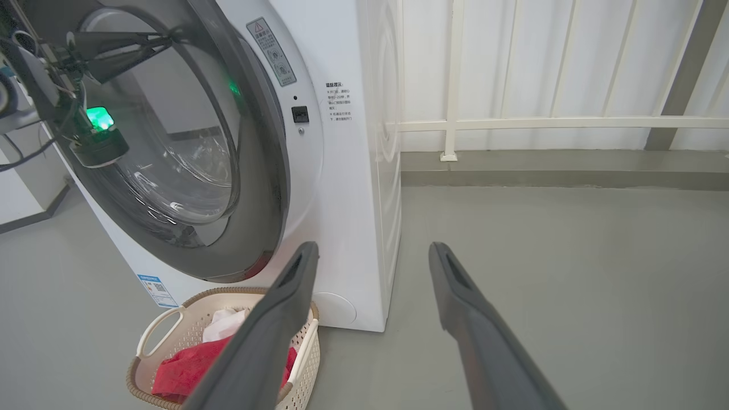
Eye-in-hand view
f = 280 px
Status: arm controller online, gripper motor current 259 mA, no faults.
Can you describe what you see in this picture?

A front-loading washing machine with its round door open stands on a grey floor beside a laundry basket, with a pale railing behind and two dark gripper fingers in front.

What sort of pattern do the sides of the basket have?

Small holes all over

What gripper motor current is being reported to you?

The gripper motor current is 259 mA.

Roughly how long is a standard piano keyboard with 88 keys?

A standard 88-key piano keyboard is about 1.2 metres long.

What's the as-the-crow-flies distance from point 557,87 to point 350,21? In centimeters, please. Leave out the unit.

113

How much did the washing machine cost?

Can't tell from the photo

